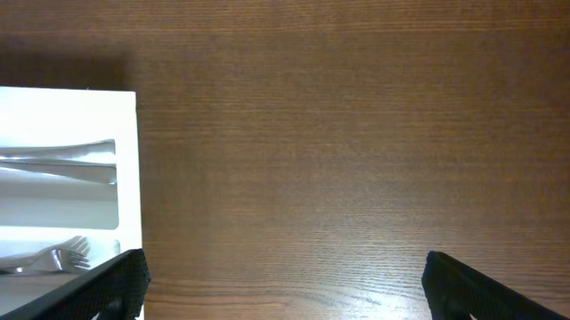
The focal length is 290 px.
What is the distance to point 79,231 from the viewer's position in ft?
0.94

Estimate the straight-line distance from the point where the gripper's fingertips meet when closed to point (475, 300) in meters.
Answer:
0.05

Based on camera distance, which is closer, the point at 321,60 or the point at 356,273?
the point at 321,60

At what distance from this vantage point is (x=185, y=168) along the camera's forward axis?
0.28m

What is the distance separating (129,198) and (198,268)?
108mm

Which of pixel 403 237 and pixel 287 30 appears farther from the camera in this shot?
pixel 403 237

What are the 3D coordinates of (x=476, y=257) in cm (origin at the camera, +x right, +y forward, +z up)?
(20.2, 29.7, -10.2)

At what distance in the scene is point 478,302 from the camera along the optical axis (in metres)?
0.07

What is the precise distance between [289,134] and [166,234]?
159mm

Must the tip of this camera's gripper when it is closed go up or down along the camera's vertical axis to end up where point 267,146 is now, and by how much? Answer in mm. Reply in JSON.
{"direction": "up", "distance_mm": 47}

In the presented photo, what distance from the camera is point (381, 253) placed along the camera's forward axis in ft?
0.97

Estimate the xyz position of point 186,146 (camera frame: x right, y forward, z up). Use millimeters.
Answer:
(-93, 282, 12)

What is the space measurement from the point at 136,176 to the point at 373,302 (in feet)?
0.86

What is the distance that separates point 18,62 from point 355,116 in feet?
1.07

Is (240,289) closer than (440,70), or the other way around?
(440,70)

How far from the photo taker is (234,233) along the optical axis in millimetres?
292

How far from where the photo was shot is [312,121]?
0.28 meters

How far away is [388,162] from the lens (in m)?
0.28

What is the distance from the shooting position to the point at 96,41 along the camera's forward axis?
27.0 centimetres

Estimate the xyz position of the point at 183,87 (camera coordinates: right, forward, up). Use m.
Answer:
(-0.094, 0.275, 0.068)

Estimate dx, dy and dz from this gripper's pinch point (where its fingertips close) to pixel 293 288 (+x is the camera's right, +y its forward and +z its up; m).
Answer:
(0.012, 0.204, -0.100)

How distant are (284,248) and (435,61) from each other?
235mm

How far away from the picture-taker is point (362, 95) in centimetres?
27.7

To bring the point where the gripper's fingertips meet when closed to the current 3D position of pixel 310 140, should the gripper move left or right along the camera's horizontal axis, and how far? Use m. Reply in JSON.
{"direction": "right", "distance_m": 0.027}

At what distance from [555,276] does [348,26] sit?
334mm
